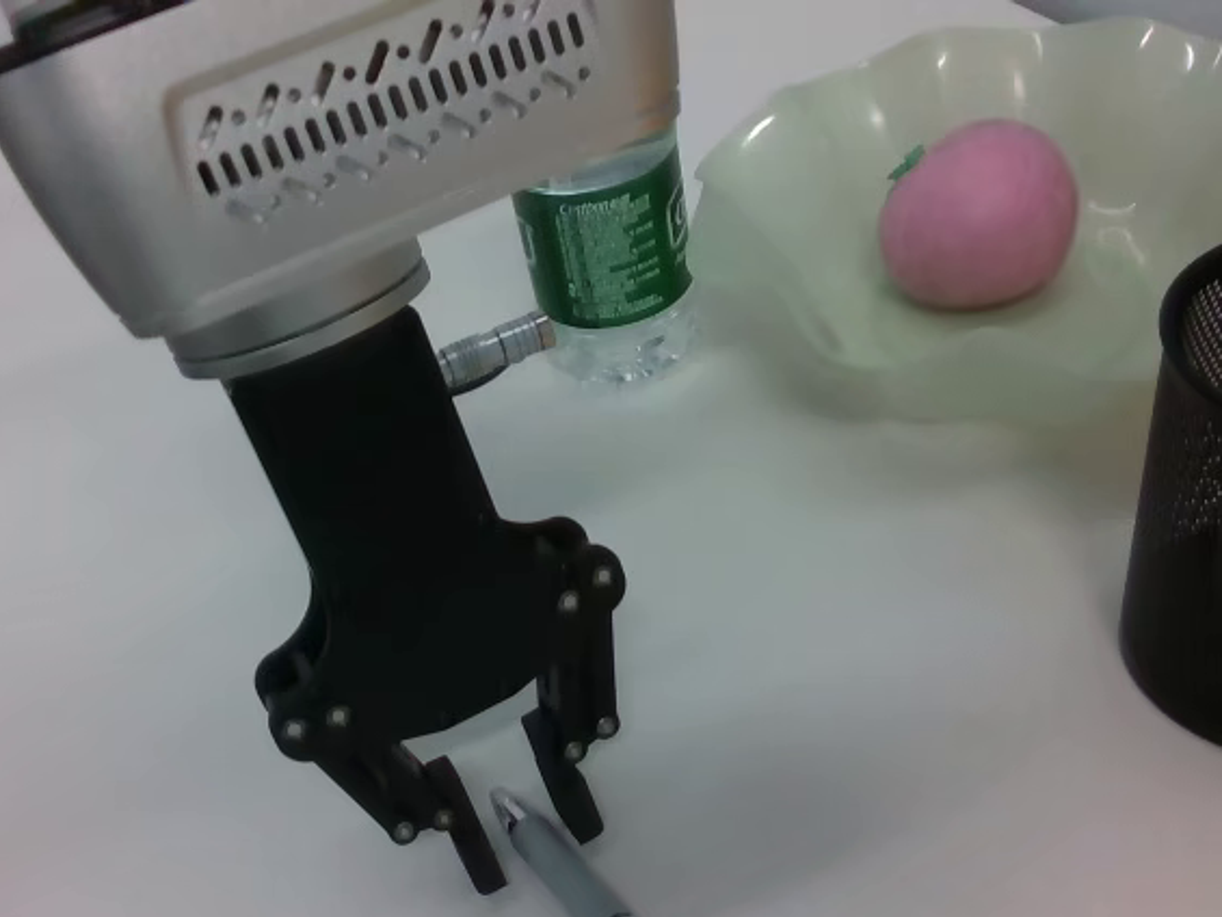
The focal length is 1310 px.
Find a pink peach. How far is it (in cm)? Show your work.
Location: (978, 213)
Edges: (979, 120), (979, 310)
Span in the image = 310 - 120 = 190 px
Actual span: about 6.4 cm
Depth = focal length * actual span / span in the image = 1310 * 6.4 / 190 = 44.1 cm
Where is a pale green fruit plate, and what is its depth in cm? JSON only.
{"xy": [812, 282], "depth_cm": 49.2}
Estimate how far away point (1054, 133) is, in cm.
49.9
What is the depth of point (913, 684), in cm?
35.8
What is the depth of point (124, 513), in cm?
48.4
